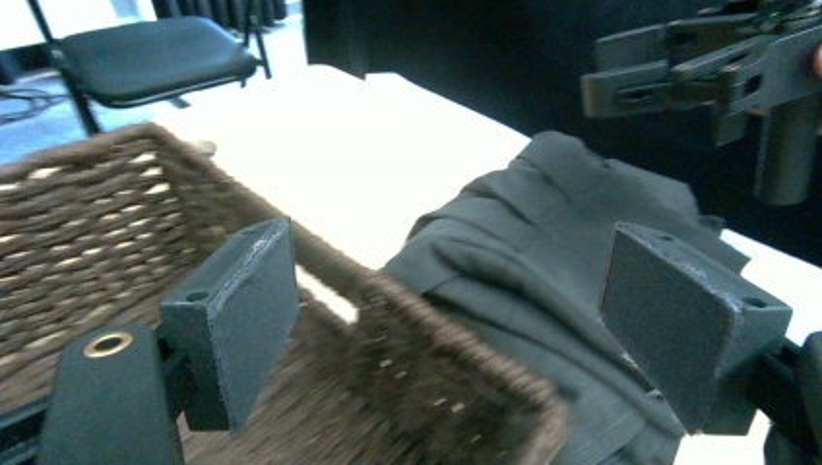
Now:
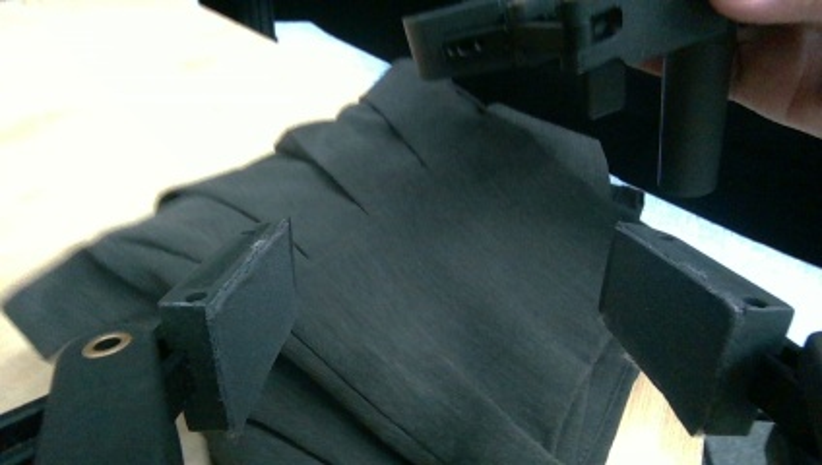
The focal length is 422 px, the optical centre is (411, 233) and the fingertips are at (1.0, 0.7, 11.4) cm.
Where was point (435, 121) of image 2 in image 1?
[574, 172]
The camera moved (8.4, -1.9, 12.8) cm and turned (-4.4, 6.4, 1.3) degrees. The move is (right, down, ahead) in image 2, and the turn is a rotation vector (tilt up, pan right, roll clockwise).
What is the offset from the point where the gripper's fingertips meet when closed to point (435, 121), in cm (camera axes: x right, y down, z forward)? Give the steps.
Same point in image 1: (574, 172)
Lens distortion: small
Without the rotation = (574, 172) rotated by (4.4, -6.4, -1.3) degrees = (522, 138)
Parallax in x = 522 - 435 = 87 px
Pixels from centre = 522 - 411 = 111 px
Depth = (focal length * move right - pixels from centre * move ahead) / parallax = (422 * 8.4 - 111 * 12.8) / 87 = (3544.8 - 1420.8) / 87 = 2124 / 87 = 24.4 cm
Right of the camera = (x - centre x) * depth / focal length = (435 - 411) * 24.4 / 422 = 1.4 cm
Down from the camera = (y - centre y) * depth / focal length = (121 - 233) * 24.4 / 422 = -6.5 cm
From the fingertips = (right, down, depth) - fingertips = (1.4, -6.5, 24.4) - (1.0, 0.7, 11.4) = (0.4, -7.2, 13.0) cm
Between the fingers? no
